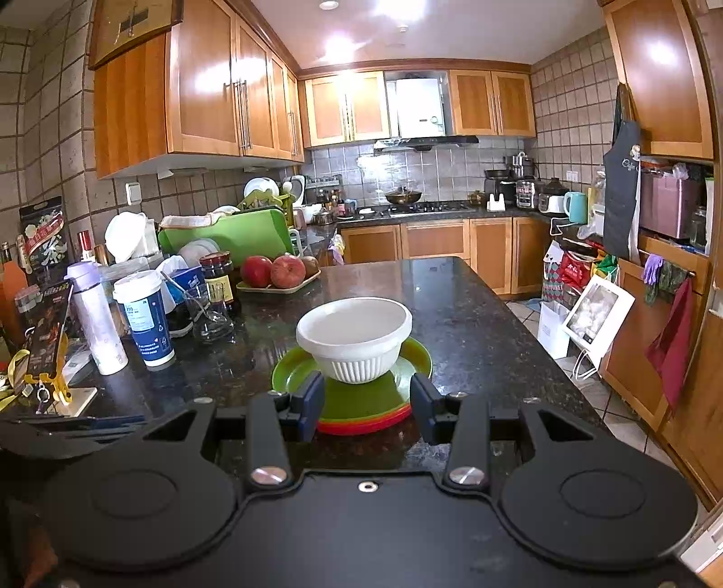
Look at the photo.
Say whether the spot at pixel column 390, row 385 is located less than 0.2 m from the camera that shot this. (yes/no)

No

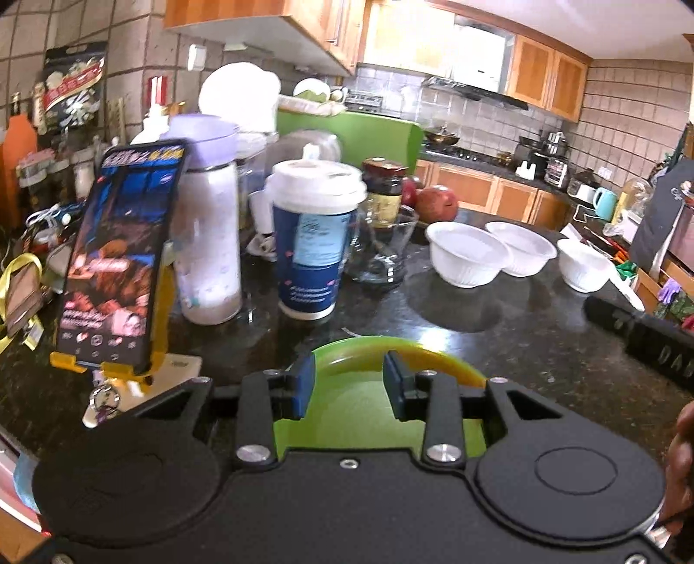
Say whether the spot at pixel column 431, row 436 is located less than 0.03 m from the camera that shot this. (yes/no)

No

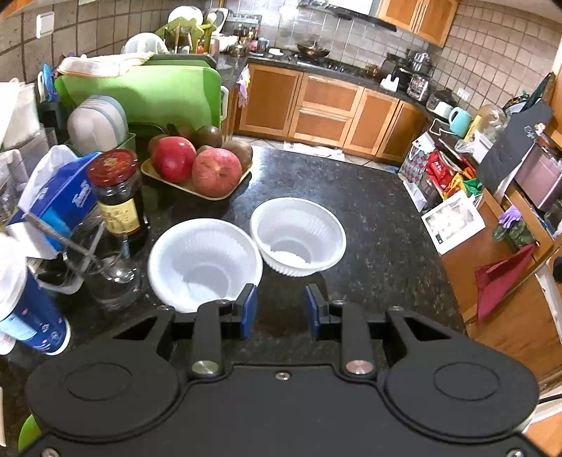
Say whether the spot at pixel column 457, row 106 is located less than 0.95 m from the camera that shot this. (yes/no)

No

